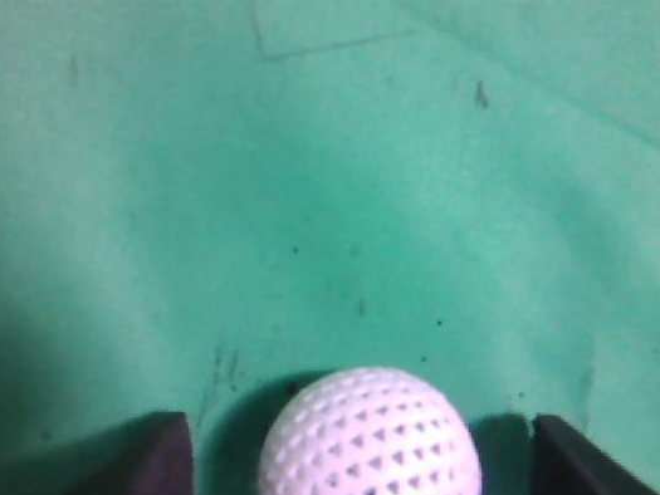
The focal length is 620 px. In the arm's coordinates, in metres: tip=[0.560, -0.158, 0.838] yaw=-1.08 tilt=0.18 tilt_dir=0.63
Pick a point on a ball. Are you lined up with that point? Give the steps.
Ball: pixel (368, 480)
Where the gripper would land: (356, 408)
Gap right in the image ≈ 0.002 m
Gap up in the image ≈ -0.003 m
Image right, in the arm's axes = (cos(yaw), sin(yaw)) = (cos(-1.08), sin(-1.08)) = (0.471, -0.882)
Image up, in the arm's axes = (-sin(yaw), cos(yaw)) = (0.882, 0.471)
Move = gap right * image right + gap up * image up = 0.002 * (0.471, -0.882) + (-0.003) * (0.882, 0.471) = (-0.002, -0.003) m
New position = tip + move = (0.560, -0.158) + (-0.002, -0.003) = (0.558, -0.161) m
Length of the move = sqrt((-0.002)^2 + (-0.003)^2) = 0.004 m
Lined up (within 0.02 m)? 0.004 < 0.02, so yes
